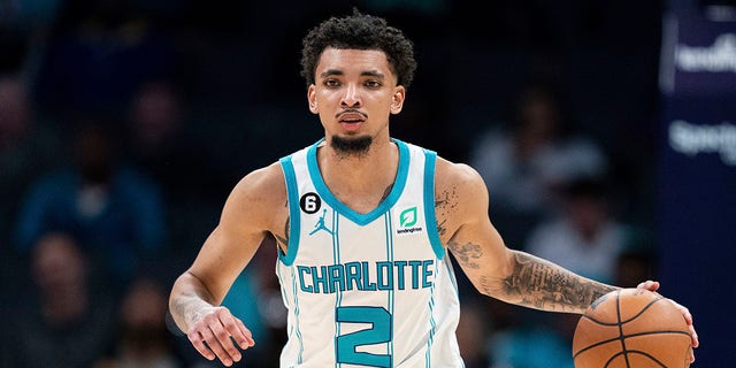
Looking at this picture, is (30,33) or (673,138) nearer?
(673,138)

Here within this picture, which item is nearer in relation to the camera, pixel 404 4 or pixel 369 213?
pixel 369 213

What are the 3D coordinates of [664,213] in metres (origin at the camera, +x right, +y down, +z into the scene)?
(1.59, 0.16, 13.32)

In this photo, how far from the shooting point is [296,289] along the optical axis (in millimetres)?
9984

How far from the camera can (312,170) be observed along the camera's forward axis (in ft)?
33.1

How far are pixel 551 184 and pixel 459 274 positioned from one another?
1.07m

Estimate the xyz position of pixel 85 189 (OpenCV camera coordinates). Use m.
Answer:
(-2.10, 0.04, 18.47)

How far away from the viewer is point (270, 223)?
9.96 meters

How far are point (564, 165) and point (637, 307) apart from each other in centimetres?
934

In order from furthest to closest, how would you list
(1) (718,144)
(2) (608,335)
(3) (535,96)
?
(3) (535,96)
(1) (718,144)
(2) (608,335)

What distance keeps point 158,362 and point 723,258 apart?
473 cm

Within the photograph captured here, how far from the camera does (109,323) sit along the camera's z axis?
17.3 meters

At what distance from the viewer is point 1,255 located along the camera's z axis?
758 inches

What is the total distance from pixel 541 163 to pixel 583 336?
30.4ft

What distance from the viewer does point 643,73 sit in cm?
2084

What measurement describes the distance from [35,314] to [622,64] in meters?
5.79

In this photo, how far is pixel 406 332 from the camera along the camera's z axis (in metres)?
9.84

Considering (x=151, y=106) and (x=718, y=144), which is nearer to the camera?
(x=718, y=144)

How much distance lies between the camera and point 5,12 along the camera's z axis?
2089cm

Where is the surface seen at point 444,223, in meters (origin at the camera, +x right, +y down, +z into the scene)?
(0.31, 0.16, 10.02)

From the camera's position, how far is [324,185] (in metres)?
10.00

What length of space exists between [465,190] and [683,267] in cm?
342

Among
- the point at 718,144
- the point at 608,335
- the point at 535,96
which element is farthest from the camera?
the point at 535,96
